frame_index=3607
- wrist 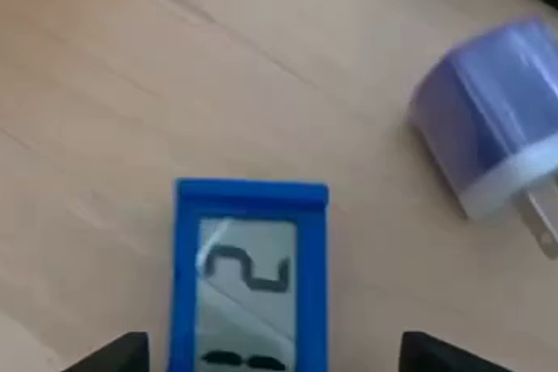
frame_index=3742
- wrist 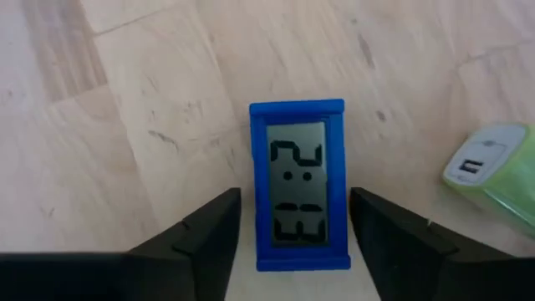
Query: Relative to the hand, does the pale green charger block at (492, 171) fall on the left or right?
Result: Right.
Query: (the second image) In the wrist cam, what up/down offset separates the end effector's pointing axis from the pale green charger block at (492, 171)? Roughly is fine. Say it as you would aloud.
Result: Up two centimetres.
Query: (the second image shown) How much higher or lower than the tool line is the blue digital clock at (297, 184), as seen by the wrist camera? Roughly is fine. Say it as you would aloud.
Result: Up one centimetre.
